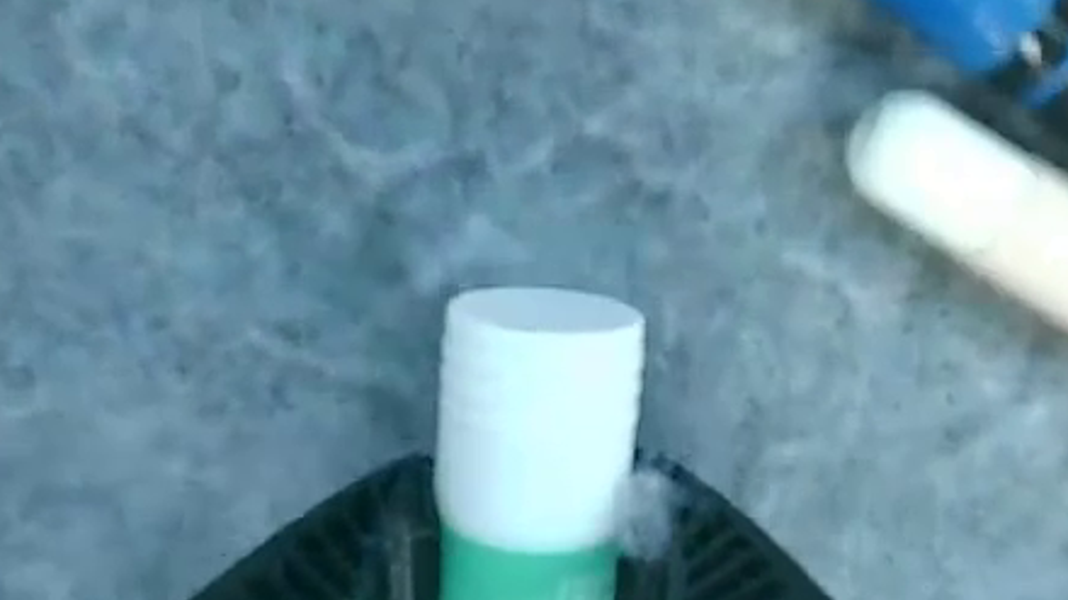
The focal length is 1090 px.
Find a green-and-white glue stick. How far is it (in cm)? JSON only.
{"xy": [542, 363], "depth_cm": 9.8}
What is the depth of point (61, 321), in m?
0.12
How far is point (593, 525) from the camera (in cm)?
10.4
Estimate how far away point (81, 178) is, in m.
0.12
